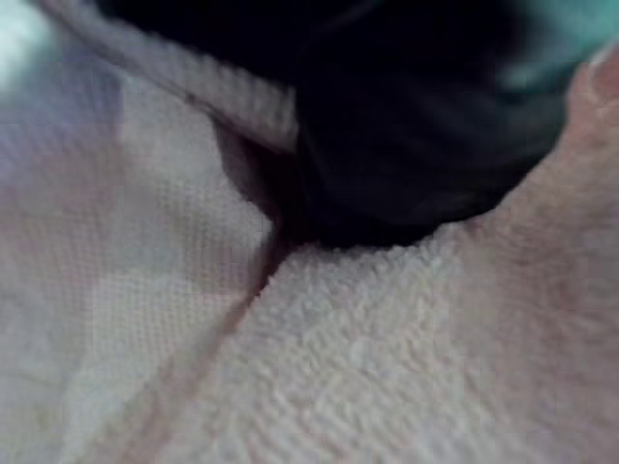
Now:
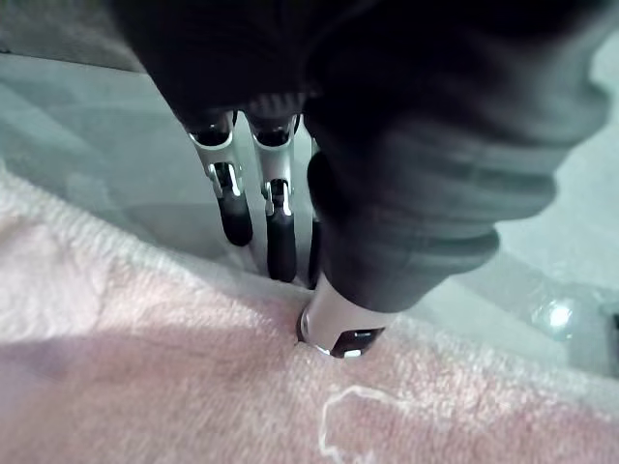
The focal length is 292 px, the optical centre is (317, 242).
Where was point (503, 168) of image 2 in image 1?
moved
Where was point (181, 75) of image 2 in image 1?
moved
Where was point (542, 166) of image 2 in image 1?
moved
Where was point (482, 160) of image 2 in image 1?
moved
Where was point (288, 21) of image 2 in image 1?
moved
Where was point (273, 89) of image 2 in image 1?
moved
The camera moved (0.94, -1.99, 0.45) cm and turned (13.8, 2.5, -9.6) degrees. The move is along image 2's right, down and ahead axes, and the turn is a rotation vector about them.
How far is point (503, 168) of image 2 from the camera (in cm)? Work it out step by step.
Same point in image 1: it moved, so can't triangulate
Estimated depth ≈ 6.4 cm
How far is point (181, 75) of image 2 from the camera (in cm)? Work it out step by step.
Same point in image 1: it moved, so can't triangulate
Estimated depth ≈ 8.8 cm
